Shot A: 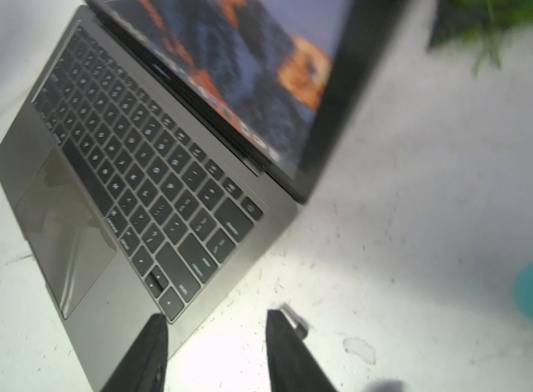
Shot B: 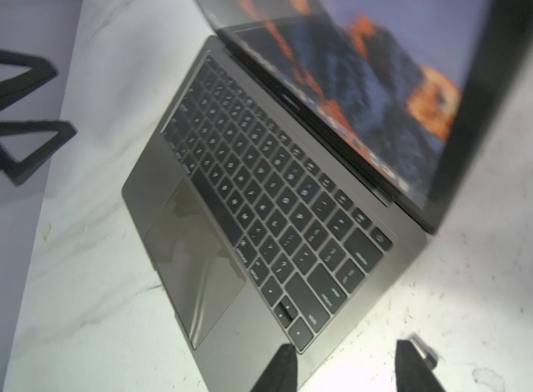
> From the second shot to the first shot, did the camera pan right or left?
right
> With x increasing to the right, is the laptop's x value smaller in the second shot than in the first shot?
no
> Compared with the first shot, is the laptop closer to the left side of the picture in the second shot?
no
